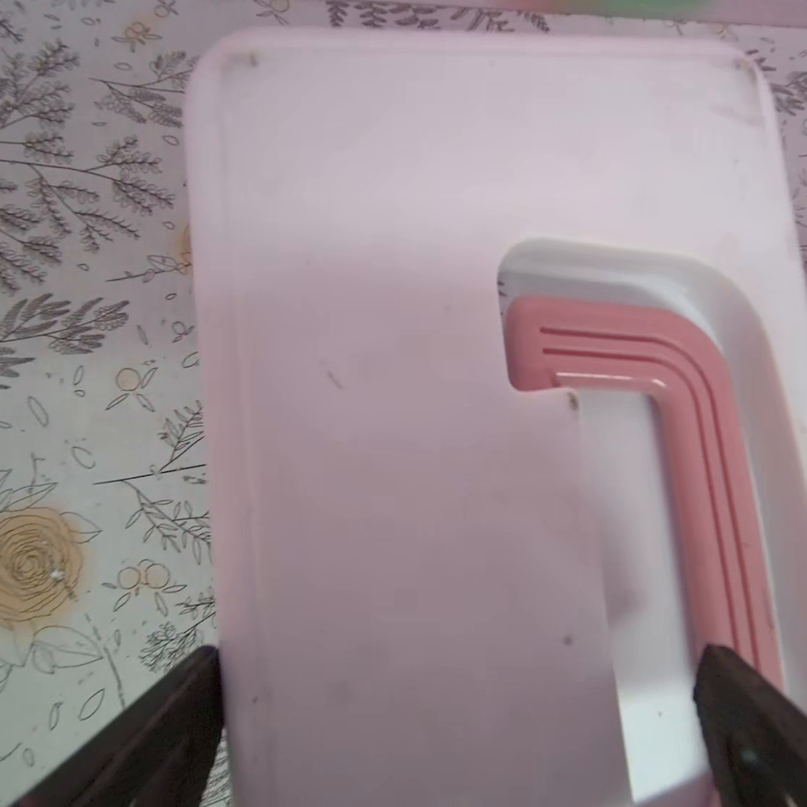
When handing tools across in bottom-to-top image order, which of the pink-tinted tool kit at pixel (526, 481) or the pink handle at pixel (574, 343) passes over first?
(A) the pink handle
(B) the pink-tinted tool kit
B

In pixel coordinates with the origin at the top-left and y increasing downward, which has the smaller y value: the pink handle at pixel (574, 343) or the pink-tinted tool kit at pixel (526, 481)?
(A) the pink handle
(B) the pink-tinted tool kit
A

